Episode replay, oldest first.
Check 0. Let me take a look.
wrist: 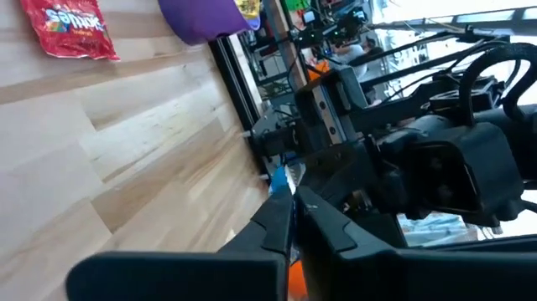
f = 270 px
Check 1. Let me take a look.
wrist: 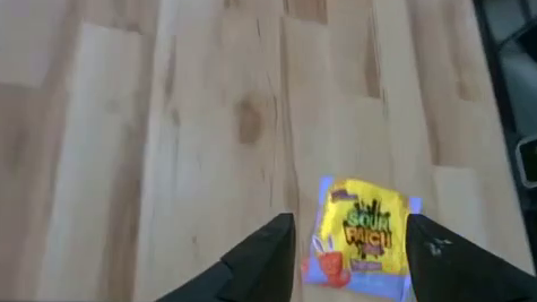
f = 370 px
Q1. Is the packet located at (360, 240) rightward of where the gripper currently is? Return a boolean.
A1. true

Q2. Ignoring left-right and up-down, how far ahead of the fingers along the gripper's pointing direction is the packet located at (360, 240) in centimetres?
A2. 12.3

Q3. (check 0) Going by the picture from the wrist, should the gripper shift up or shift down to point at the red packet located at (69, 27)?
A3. up

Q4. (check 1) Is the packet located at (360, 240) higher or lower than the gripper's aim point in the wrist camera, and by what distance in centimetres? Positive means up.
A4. -7.6

